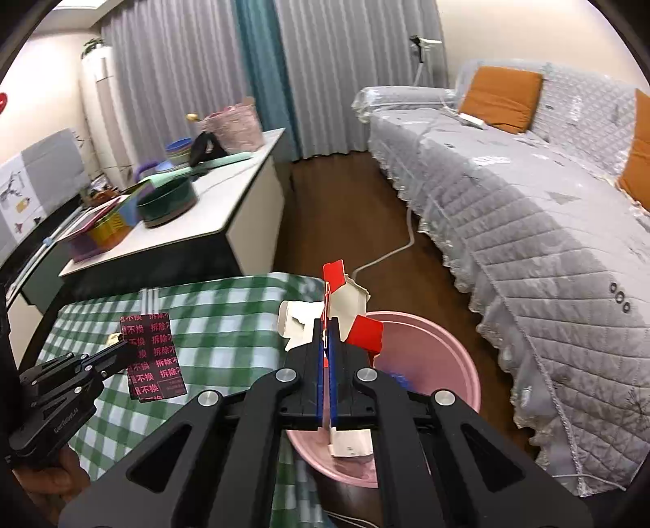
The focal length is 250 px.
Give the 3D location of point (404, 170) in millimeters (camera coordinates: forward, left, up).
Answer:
(956, -334, 404)

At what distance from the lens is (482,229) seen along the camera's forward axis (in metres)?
0.488

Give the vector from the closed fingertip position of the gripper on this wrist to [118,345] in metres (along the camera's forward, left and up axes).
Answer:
(0.010, 0.164, -0.026)

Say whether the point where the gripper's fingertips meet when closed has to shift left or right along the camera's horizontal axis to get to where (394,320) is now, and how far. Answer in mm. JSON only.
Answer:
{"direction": "right", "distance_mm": 104}

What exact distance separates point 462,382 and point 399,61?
7.625ft

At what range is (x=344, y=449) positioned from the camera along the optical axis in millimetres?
360

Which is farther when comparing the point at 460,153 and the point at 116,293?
the point at 460,153

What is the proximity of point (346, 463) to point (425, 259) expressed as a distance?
28.64 inches

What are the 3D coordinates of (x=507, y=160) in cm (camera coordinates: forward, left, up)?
(45.2, -44.9, 26.1)

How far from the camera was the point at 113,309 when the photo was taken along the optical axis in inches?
15.65

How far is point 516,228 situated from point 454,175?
265mm

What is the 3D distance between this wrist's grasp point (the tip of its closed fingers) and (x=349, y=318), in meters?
0.015

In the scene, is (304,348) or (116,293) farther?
(116,293)

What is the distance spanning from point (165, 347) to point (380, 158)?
142.6 cm

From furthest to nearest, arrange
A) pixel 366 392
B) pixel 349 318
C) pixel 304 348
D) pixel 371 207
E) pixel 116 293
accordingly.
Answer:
pixel 371 207 → pixel 116 293 → pixel 349 318 → pixel 304 348 → pixel 366 392

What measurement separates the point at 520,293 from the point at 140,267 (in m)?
0.745

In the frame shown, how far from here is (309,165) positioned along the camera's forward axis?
1953 millimetres

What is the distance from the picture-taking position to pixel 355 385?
0.076 meters

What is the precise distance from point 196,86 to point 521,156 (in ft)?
7.609

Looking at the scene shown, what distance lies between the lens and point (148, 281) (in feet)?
1.373

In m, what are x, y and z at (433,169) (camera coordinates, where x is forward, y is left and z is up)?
(0.686, -0.340, 0.302)

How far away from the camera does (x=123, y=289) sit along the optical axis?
1.404 ft

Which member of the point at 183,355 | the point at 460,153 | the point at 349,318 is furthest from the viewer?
the point at 460,153

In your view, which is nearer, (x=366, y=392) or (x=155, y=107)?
(x=366, y=392)

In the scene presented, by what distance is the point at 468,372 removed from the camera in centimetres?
26.7

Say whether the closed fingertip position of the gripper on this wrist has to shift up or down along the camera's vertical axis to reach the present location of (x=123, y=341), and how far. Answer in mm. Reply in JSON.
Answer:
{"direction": "down", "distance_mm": 24}

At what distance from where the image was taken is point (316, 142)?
2014 millimetres
